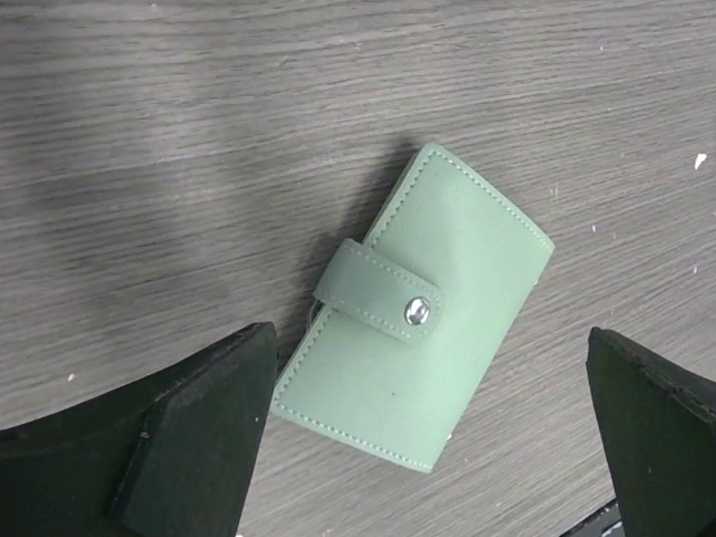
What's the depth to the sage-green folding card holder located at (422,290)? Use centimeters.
Approx. 19.0 cm.
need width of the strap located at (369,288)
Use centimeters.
Approx. 2.2 cm.
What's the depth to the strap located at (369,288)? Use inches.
Approx. 7.1 in.
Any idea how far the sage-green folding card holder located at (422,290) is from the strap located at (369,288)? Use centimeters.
Approx. 1.9 cm.
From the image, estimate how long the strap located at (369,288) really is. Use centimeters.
Approx. 4.2 cm.
